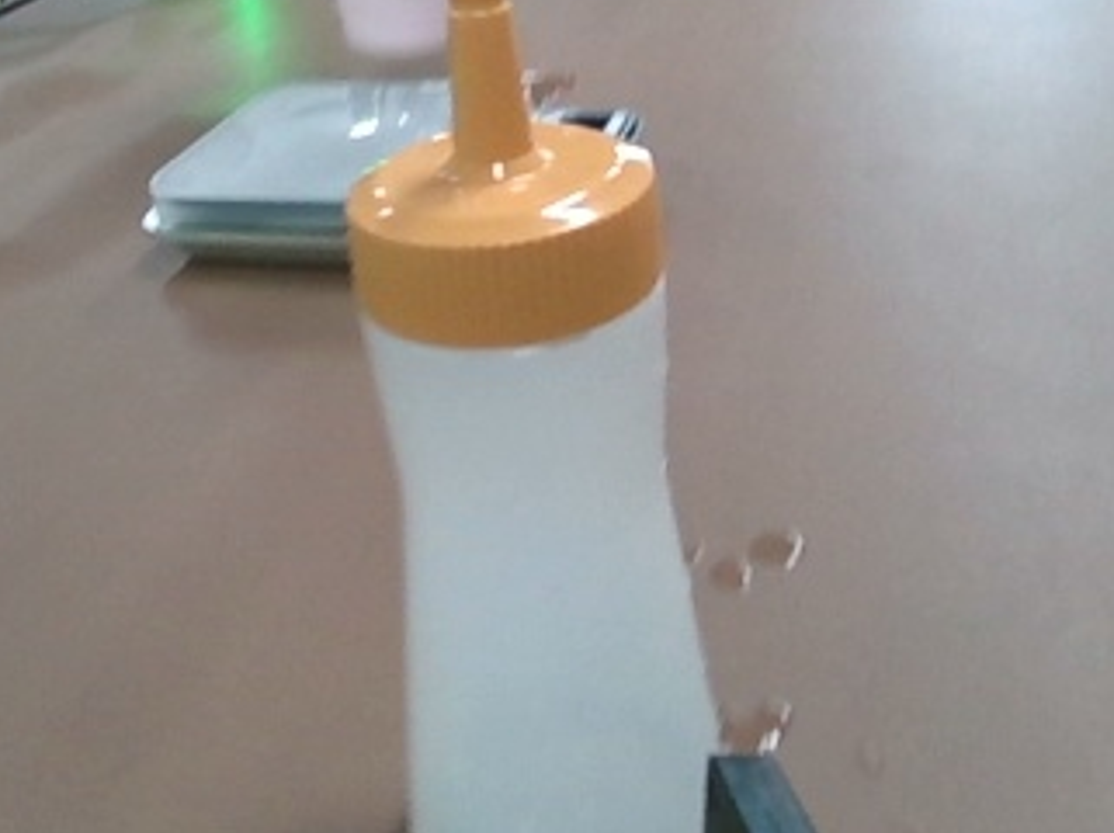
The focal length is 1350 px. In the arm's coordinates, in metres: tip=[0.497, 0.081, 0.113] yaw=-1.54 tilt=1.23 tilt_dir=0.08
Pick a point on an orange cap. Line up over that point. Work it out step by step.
Orange cap: at (504, 220)
Going straight down, the gripper lands: below the picture
Error right in the picture ≈ 0.032 m
Error up in the picture ≈ 0.072 m
Picture right, in the arm's axes = (cos(yaw), sin(yaw)) = (cos(-1.54), sin(-1.54)) = (0.031, -1.000)
Picture up, in the arm's axes = (-sin(yaw), cos(yaw)) = (1.000, 0.031)
Move = error right * picture right + error up * picture up = 0.032 * (0.031, -1.000) + 0.072 * (1.000, 0.031) = (0.073, -0.030) m
Target = tip + move = (0.497, 0.081) + (0.073, -0.030) = (0.570, 0.051) m
Distance to move = sqrt(0.073^2 + (-0.030)^2) = 0.079 m
Already lined up (within 0.02 m)? 0.079 >= 0.02, so no
